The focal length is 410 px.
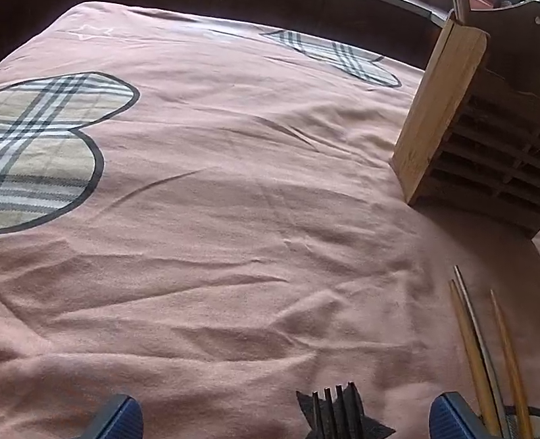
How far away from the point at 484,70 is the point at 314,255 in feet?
0.528

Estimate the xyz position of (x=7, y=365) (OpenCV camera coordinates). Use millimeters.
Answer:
(-106, 53, 129)

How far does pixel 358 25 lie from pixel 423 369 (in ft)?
4.324

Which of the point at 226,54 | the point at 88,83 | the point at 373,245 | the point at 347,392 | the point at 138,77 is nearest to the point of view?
the point at 347,392

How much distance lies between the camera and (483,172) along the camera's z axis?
0.272 meters

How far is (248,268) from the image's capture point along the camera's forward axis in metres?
0.199

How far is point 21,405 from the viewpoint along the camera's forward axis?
0.120 meters

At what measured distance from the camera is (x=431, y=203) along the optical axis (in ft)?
0.967

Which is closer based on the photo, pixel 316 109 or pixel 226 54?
pixel 316 109

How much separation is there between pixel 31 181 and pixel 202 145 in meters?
0.116

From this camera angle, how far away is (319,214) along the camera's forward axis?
0.812ft

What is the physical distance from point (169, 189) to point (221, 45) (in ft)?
0.960

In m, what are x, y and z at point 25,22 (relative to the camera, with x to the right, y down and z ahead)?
(-0.866, -0.749, 1.144)

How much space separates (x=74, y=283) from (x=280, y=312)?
96 millimetres

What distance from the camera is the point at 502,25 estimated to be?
25.1 centimetres

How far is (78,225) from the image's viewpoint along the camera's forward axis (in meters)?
0.193

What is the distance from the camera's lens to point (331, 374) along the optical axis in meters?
0.165

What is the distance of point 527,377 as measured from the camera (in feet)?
0.617

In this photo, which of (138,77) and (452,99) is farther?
(138,77)

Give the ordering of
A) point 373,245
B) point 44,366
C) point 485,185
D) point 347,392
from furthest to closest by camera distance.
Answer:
point 485,185 > point 373,245 > point 347,392 > point 44,366

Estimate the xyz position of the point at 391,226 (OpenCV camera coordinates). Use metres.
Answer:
(0.079, 0.003, 0.259)

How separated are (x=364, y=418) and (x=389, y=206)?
16.2 cm

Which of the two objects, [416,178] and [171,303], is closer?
[171,303]
